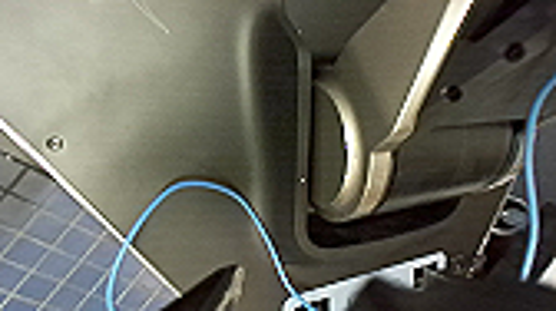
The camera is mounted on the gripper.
distance from the dark tiled floor at [51, 249] to point [302, 117] is roughly 53 centimetres
The estimated distance from point [484, 157] to point [421, 239] is 15 centimetres.
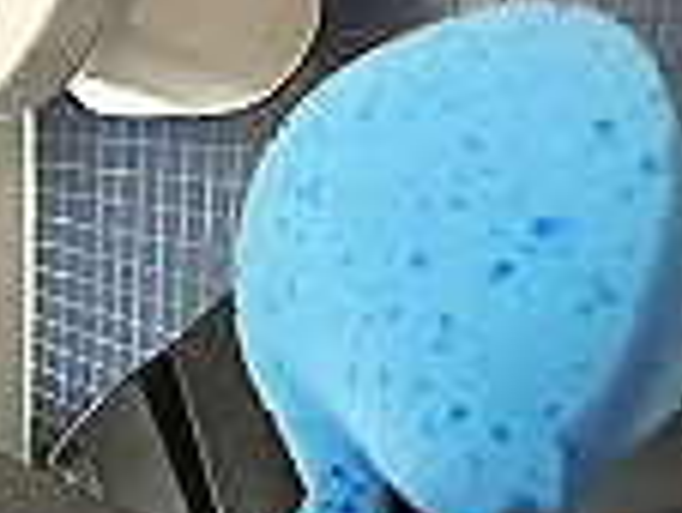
distance from point [129, 117] to point [117, 190] is roughly 13 centimetres
The estimated distance from point [220, 316] to point [69, 334] is 67 centimetres.
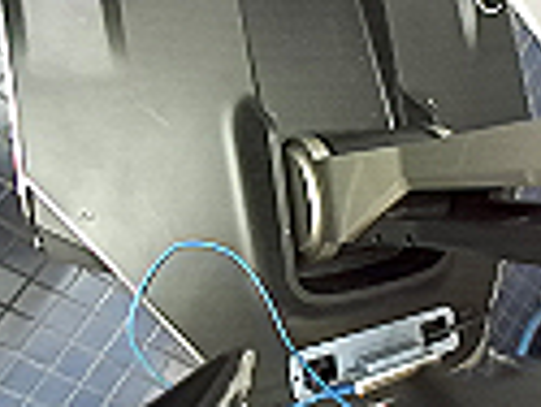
distance from point [88, 244] to point [32, 326] is roughly 38 centimetres
The estimated distance from point [214, 136] to point [400, 88] is 25 centimetres.
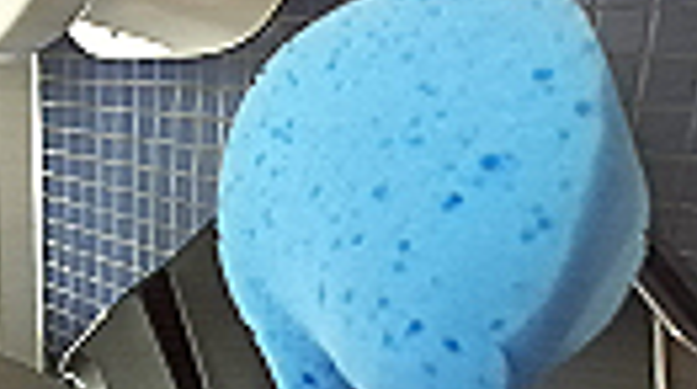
distance from point [29, 322] to the blue floor at [114, 167] is roughly 49 centimetres
The estimated distance from point [194, 93] to point [39, 311] is 73 centimetres.
